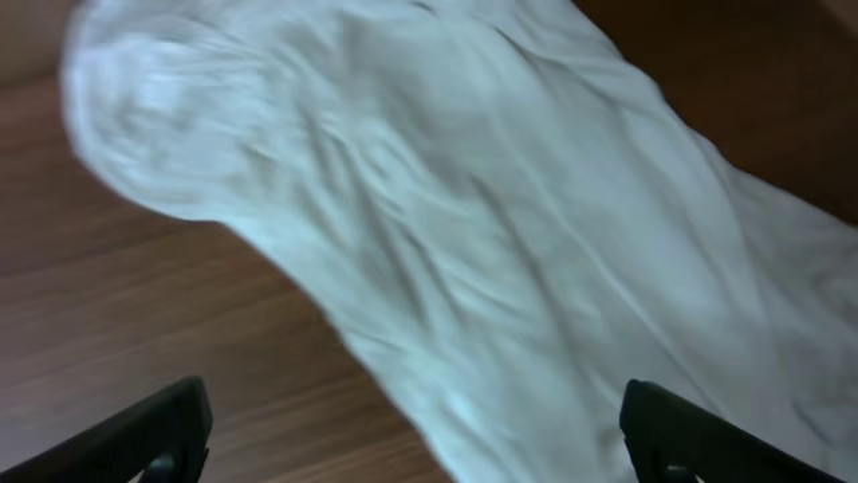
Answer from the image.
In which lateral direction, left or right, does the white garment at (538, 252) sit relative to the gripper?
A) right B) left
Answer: A)
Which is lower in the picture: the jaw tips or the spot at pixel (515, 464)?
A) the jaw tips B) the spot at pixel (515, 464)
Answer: B)
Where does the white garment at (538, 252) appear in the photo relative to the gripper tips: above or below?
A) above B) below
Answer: A)
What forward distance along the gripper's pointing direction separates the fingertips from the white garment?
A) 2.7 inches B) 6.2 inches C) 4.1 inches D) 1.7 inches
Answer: C)
